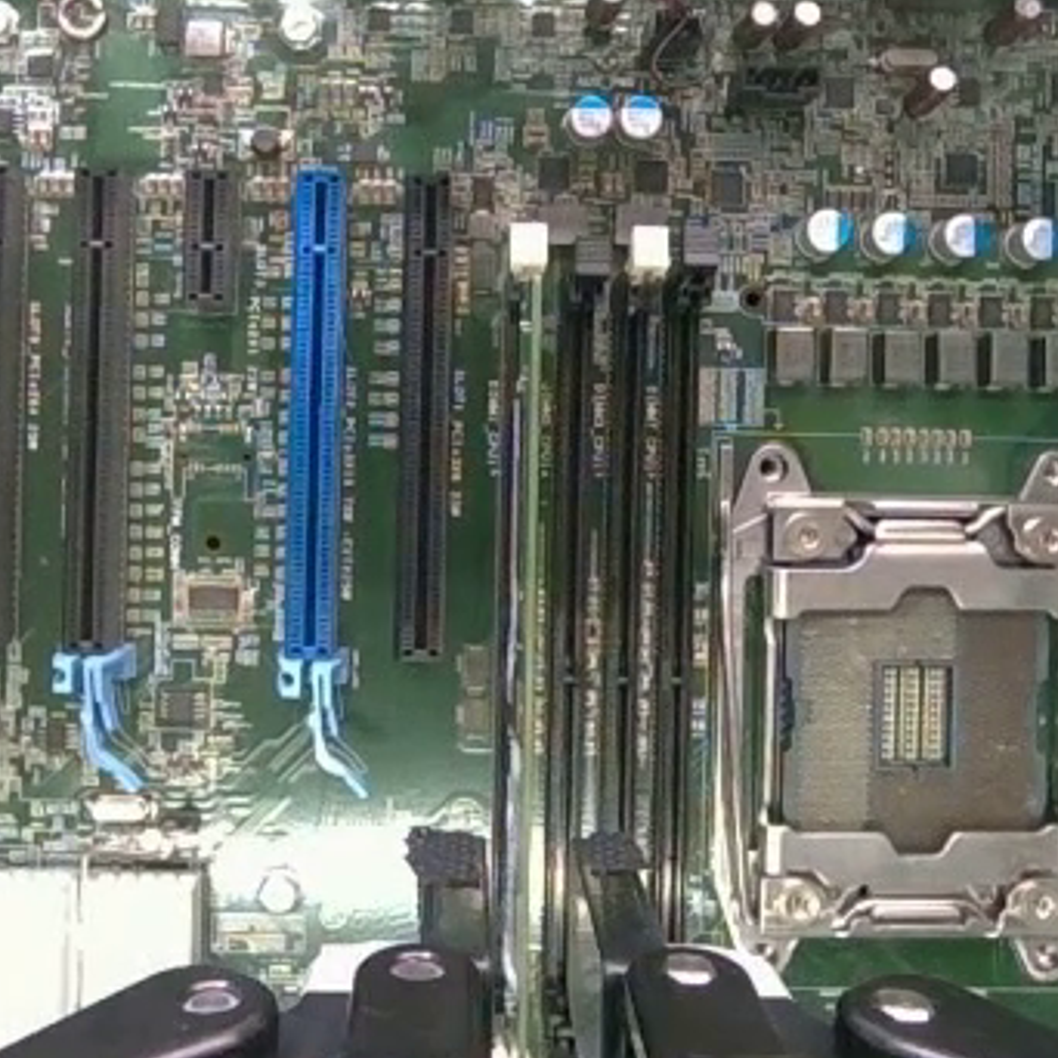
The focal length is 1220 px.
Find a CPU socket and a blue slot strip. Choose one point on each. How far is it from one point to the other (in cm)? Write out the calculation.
CPU socket: at (907, 697), depth ~ 23.6 cm
Blue slot strip: at (310, 422), depth ~ 23.0 cm
Offset across the image ~ 12.7 cm
Depth offset = 23.6 - 23.0 = 0.6 cm
Distance = sqrt(offset across the image**2 + depth offset**2) = sqrt(12.7**2 + 0.6**2) = 12.7 cm
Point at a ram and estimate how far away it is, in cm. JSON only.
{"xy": [524, 558], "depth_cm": 23.4}
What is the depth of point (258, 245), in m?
0.24
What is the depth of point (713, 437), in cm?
23.8
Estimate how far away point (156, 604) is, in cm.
23.5
